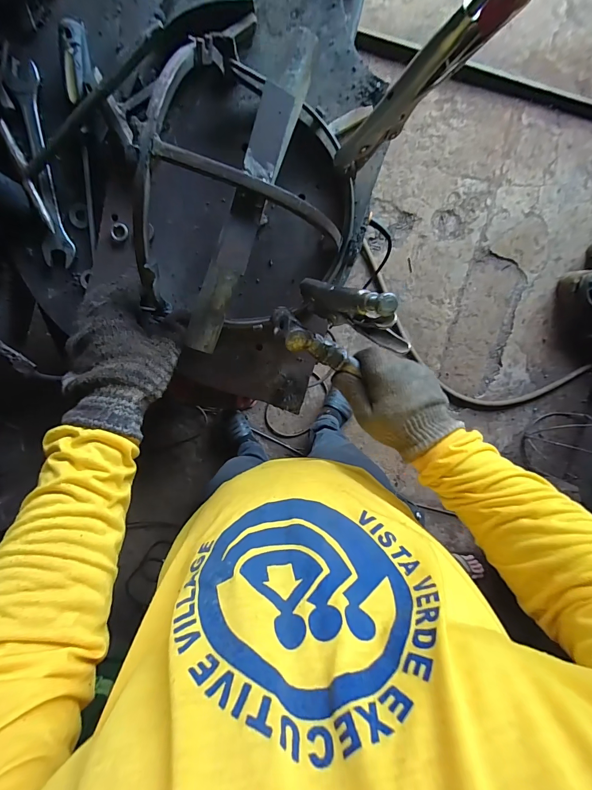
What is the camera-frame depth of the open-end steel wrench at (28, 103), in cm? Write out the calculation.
Edge pixels: (18, 60), (65, 267)
Actual size parallel to the image plane: about 24.2 cm
Apparent size = sqrt((65 - 18)^2 + (267 - 60)^2) = 212 px
Focal length: about 350 px
Depth = focal length * actual size / apparent size = 350 * 24.2 / 212 = 40.0 cm
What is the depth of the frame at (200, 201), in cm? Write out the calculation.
Edge pixels: (238, 39), (238, 319)
Actual size parallel to the image plane: about 25.7 cm
Apparent size = 319 - 39 = 280 px
Depth = focal length * actual size / apparent size = 350 * 25.7 / 280 = 32.1 cm
